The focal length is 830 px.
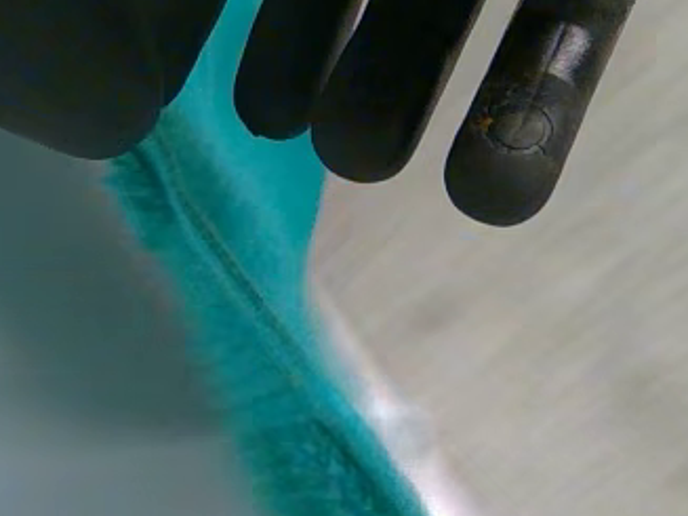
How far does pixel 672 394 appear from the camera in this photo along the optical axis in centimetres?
57.4

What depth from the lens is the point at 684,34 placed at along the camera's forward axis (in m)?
0.554

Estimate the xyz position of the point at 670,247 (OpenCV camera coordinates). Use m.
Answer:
(0.210, -0.008, 0.567)

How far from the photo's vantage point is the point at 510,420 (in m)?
0.608

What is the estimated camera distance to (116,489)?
0.373 metres

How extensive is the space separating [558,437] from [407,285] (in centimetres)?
14.6

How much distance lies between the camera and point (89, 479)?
0.365 meters

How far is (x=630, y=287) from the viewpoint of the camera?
1.892 feet

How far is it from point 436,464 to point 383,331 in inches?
4.02

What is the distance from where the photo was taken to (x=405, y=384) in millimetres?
630

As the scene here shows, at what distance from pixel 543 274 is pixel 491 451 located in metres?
0.132

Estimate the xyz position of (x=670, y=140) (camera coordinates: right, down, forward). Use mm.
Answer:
(210, -78, 562)

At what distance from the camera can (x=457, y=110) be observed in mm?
604

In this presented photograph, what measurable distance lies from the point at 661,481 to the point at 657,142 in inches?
8.75

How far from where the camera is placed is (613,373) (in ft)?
1.918

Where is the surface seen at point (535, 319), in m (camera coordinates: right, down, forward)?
(0.131, 0.041, 0.598)
